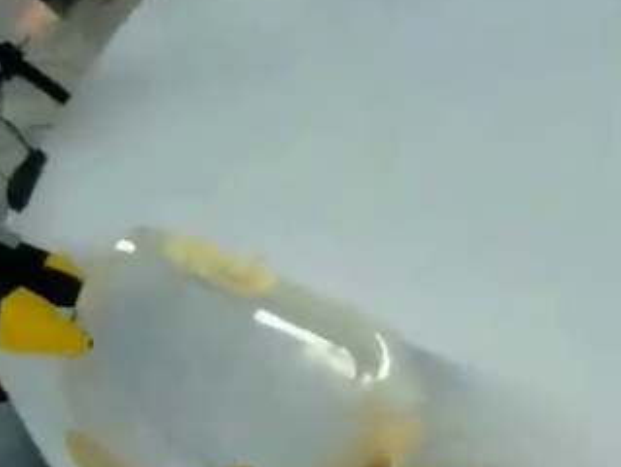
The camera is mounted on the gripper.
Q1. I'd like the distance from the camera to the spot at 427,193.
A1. Roughly 22.1 cm.

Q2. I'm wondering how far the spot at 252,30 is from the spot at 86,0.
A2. Roughly 549.3 cm.

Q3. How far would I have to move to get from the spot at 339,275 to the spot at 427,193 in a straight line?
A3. Roughly 6.7 cm.

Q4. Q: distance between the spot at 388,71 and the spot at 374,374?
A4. Roughly 20.6 cm.

